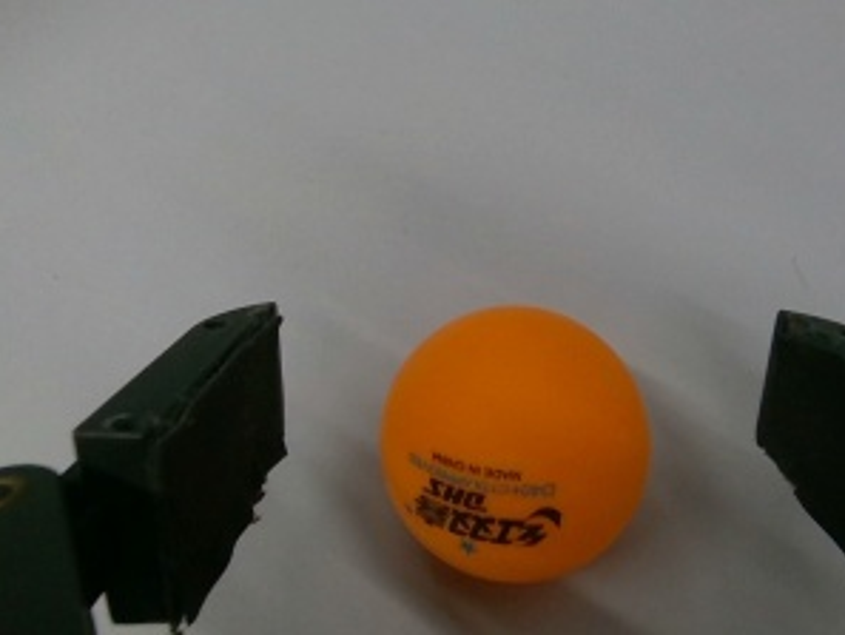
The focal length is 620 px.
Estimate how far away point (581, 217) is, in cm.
13.6
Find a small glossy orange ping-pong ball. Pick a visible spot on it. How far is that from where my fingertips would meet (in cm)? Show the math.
Where the fingertips would meet: pixel (508, 329), depth: about 11.2 cm
Small glossy orange ping-pong ball: pixel (513, 428), depth: about 7.8 cm
Forward = object depth - fingertip depth = 7.8 - 11.2 = -3.4 cm
Right of the fingertips: about -0.2 cm
Down from the fingertips: about 1.1 cm
Straight-line distance = sqrt(forward^2 + right^2 + down^2) = sqrt((-3.4)^2 + (-0.2)^2 + 1.1^2) = 3.6 cm
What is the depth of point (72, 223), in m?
0.143
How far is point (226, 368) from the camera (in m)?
0.072
